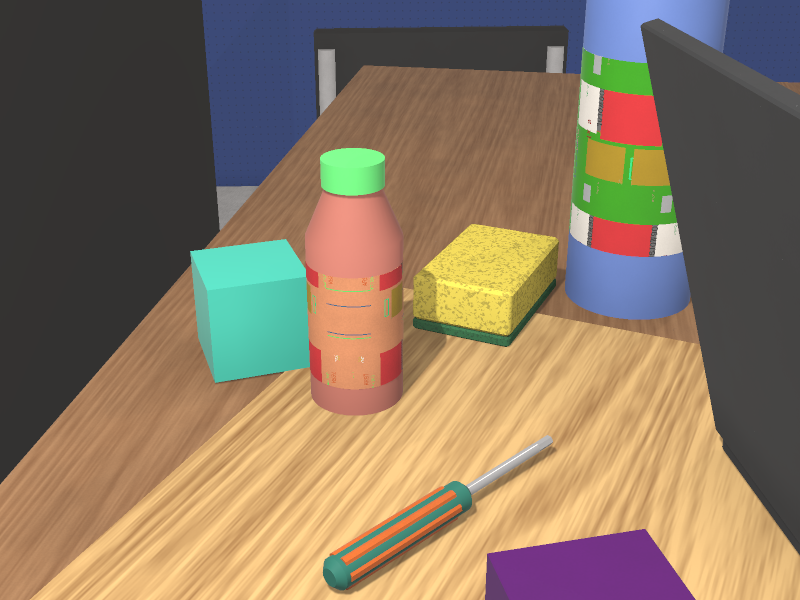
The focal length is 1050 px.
the screwdriver at pixel 412,525 depth estimate	42 cm
sensor-to-pixel 535,554 distance	34 cm
real distance the sponge at pixel 485,284 to the cube at pixel 251,309	13 cm
the bottle at pixel 354,287 depth from viewpoint	49 cm
farther from camera (the cube at pixel 251,309 vs pixel 714,298)	the cube at pixel 251,309
pixel 669,116 to the bottle at pixel 354,287 straight line	16 cm
